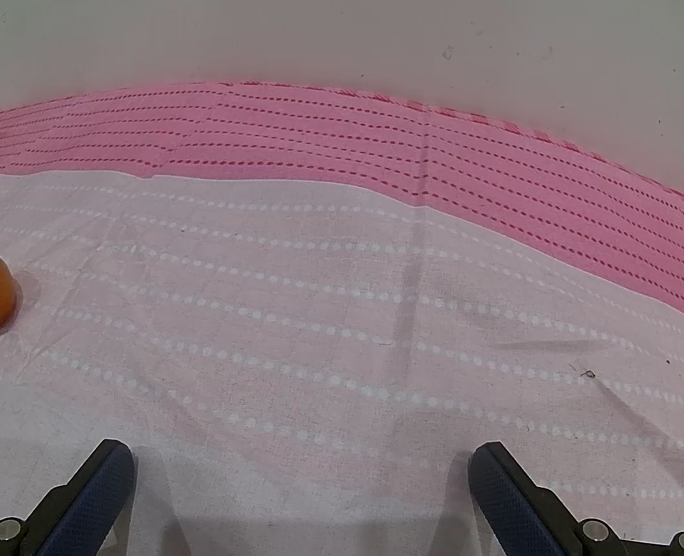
Kindly provide the distance between point column 195, row 299 and point column 24, row 292.
a: 89 mm
b: 153 mm

a: 89 mm

distance from point column 270, row 97 to point column 219, row 245?
a: 86 mm
b: 168 mm
c: 326 mm

b: 168 mm

What distance is point column 195, row 299 from the camera at?
a: 144 mm
b: 44 mm
c: 79 mm
d: 260 mm

a: 144 mm

Depth-wise, which is further back, point column 510, row 369 or point column 211, row 228?
a: point column 211, row 228
b: point column 510, row 369

a: point column 211, row 228

Looking at this photo, what's the depth of point column 24, row 292?
a: 262 mm
b: 74 mm
c: 40 mm
d: 140 mm

d: 140 mm

